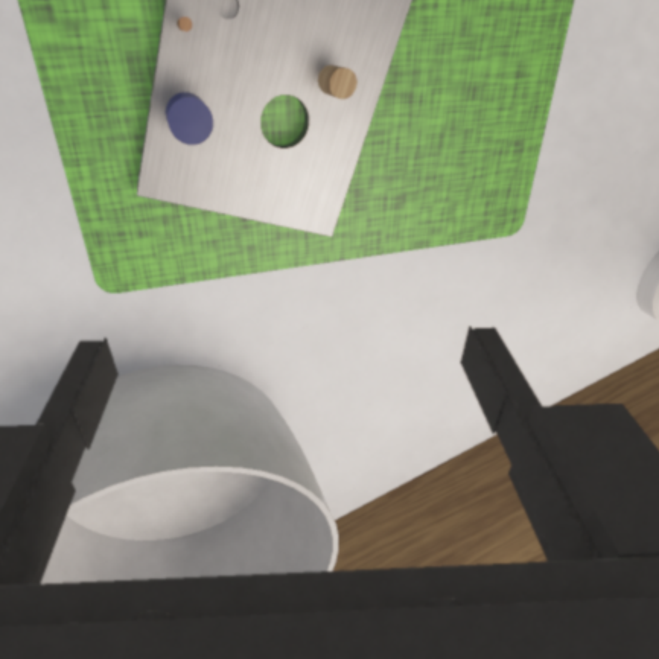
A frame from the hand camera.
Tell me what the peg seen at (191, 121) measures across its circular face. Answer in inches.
0.9
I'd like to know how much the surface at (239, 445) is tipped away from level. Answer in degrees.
89
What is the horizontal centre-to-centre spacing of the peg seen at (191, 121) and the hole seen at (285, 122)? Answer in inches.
2.1
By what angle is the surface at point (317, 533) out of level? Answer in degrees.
88
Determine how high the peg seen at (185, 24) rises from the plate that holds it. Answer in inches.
0.7
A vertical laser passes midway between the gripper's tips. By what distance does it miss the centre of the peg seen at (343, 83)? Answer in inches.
3.4
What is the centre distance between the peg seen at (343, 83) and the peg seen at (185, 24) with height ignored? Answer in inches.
3.2
